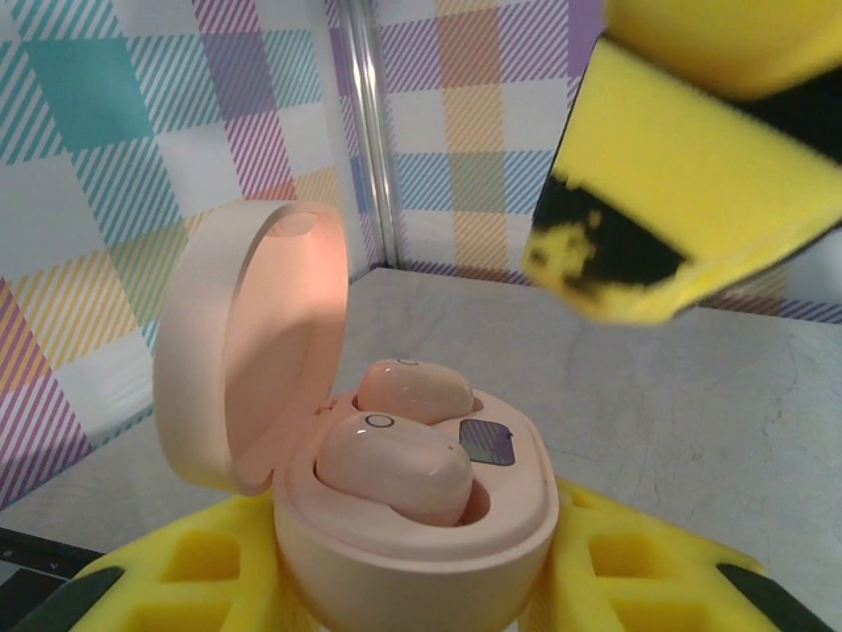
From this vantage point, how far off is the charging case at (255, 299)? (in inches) That's 3.1 inches.
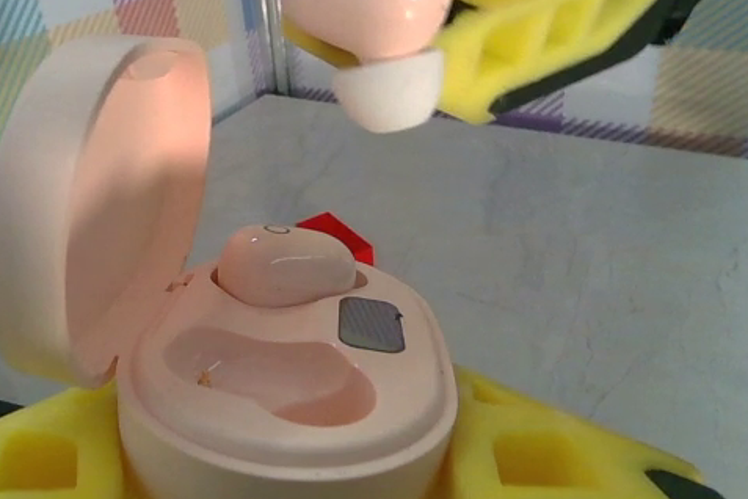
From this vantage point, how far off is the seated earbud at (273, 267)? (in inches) That's 3.4 inches.
